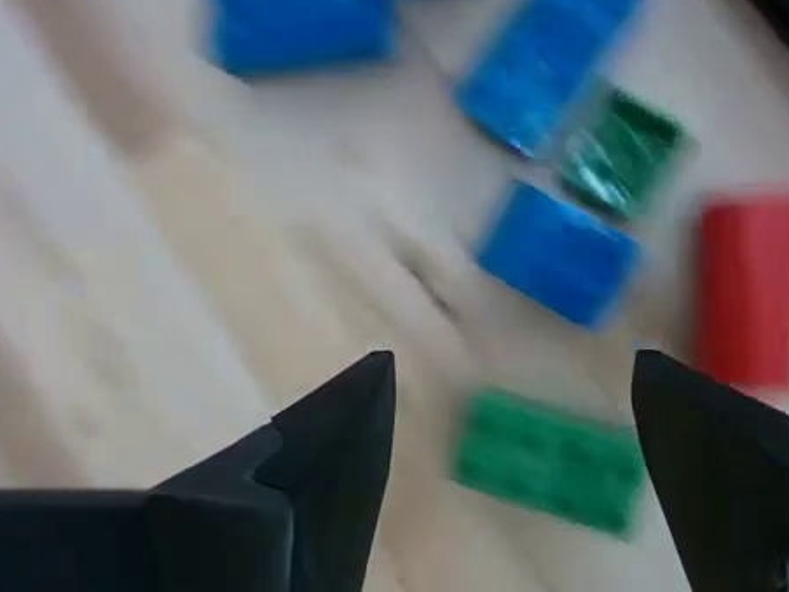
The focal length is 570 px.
If the goal is to get the red block @ (747, 323) farther from the photo's vertical midline, should I tap its left or right side?

Left.

When the wrist drifts left in the image from above the blue block @ (561, 257), is it going toward or away from the red block @ (747, 323)?

Away from.

If the picture loses rows of pixels from its bottom, does the red block @ (747, 323) outlast the green block @ (545, 460)?

Yes.

Suppose someone pokes the blue block @ (561, 257) so it slides left in the picture; does it go toward the centre or away from the centre of the frame?

Toward the centre.

